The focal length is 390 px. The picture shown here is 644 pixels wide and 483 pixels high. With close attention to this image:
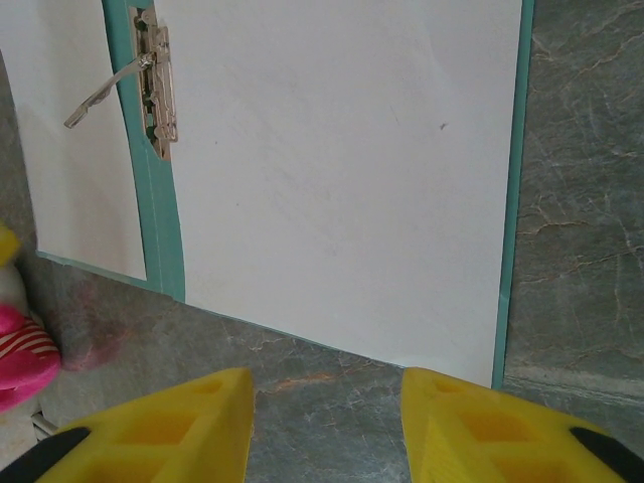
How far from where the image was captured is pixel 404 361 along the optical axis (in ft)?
0.66

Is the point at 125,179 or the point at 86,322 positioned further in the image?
the point at 86,322

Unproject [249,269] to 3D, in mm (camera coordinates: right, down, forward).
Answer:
(-49, 20, 253)

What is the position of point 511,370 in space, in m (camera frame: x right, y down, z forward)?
(0.081, 0.058, 0.171)

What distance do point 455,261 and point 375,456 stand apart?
5.20 inches

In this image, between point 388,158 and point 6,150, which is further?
point 6,150

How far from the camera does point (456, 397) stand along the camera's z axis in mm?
74

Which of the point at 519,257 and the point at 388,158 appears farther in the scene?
the point at 388,158

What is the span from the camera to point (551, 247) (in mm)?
152

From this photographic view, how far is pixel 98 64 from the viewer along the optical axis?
0.991 feet

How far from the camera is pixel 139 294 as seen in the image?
345mm

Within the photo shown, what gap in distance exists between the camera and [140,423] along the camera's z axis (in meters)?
0.07

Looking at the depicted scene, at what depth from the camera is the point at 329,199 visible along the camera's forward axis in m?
0.21

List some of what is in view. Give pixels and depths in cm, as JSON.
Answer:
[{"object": "metal clip", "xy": [156, 86], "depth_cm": 26.2}]

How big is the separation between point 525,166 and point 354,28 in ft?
0.32

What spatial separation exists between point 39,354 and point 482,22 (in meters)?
0.56

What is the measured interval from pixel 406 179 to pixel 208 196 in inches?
5.45

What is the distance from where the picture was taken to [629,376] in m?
0.15
